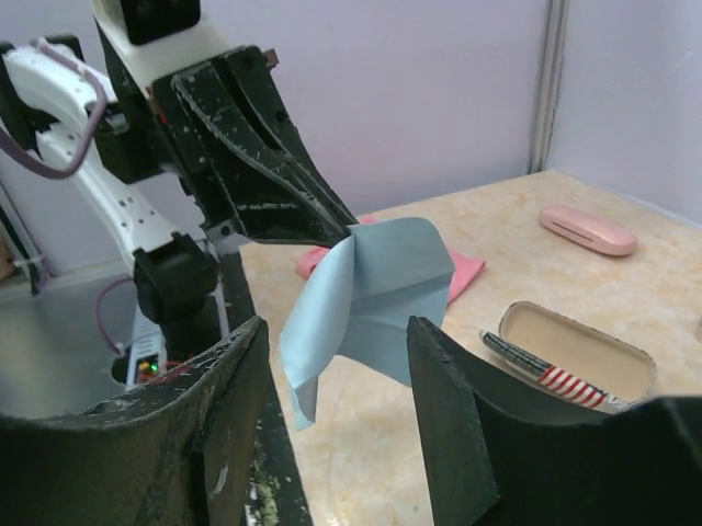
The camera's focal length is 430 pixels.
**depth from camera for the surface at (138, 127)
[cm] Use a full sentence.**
The camera is separated from the surface at (138, 127) by 32.3 cm.

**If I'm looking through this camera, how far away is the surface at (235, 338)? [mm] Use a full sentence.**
The surface at (235, 338) appears at a camera distance of 119 mm.

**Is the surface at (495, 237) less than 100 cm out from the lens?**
yes

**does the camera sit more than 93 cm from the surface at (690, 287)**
no

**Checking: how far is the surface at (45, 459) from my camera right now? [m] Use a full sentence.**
Along the camera's viewing axis, the surface at (45, 459) is 0.043 m out.

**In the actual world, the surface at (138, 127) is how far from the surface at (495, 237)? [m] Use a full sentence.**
The vector from the surface at (138, 127) to the surface at (495, 237) has a length of 0.577 m.

